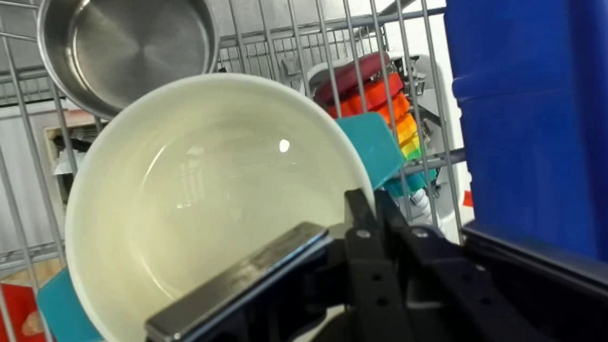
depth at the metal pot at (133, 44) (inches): 10
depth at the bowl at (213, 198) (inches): 8
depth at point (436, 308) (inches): 4
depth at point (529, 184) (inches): 10
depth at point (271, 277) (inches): 4
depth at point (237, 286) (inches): 4
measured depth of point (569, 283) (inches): 4
